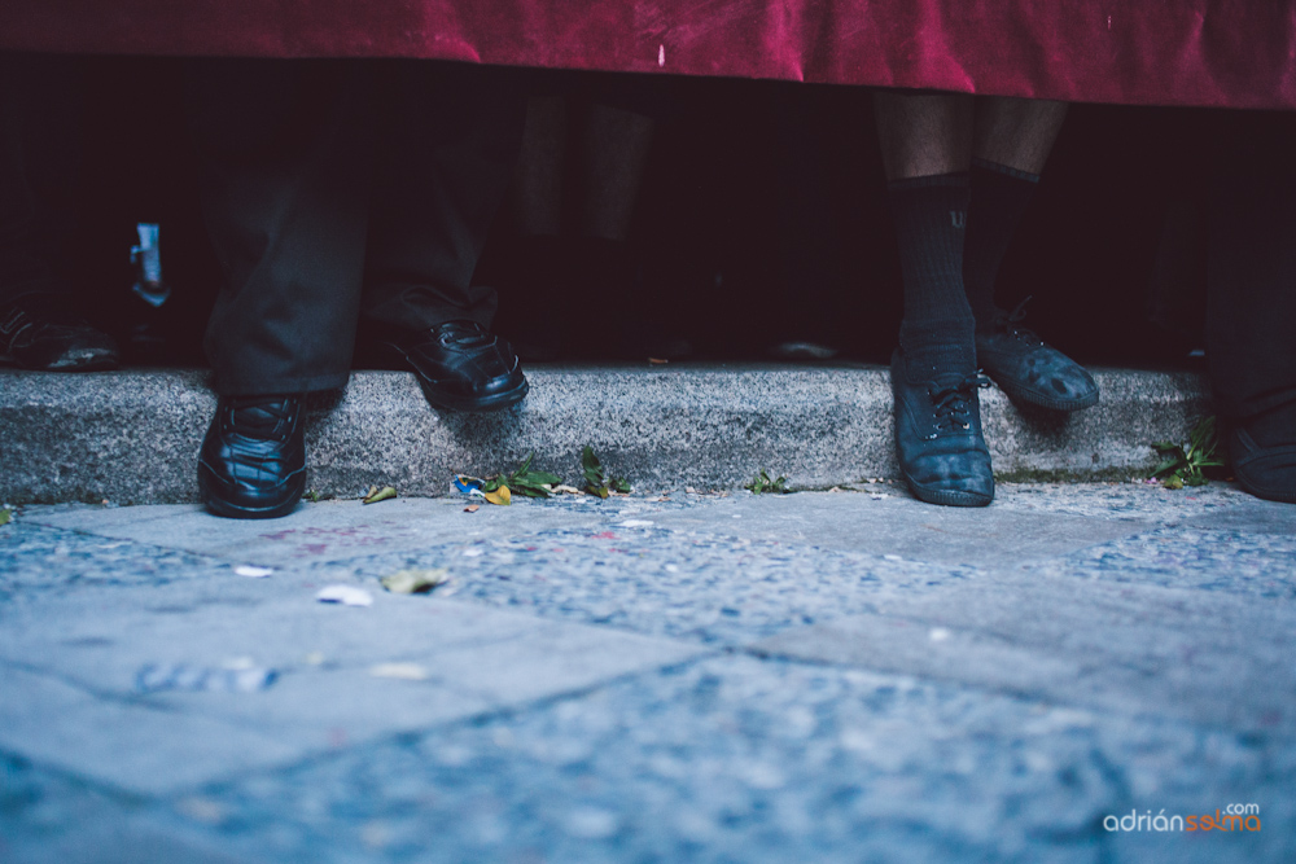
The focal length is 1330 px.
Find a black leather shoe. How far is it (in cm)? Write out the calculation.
Pixel: (941, 437)
Edge pixels: (898, 350), (963, 505)
Apparent size = sqrt((963 - 898)^2 + (505 - 350)^2) = 168 px
Physical size: about 16.8 cm
Distance = focal length * physical size / apparent size = 1330 * 16.8 / 168 = 133.0 cm
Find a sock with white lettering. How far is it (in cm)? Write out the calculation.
Pixel: (933, 267)
Edge pixels: (928, 176), (938, 371)
Apparent size = sqrt((938 - 928)^2 + (371 - 176)^2) = 195 px
Physical size: about 19.8 cm
Distance = focal length * physical size / apparent size = 1330 * 19.8 / 195 = 135.0 cm
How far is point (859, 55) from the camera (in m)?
1.157
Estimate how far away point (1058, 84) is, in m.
1.198
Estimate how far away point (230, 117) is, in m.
1.156
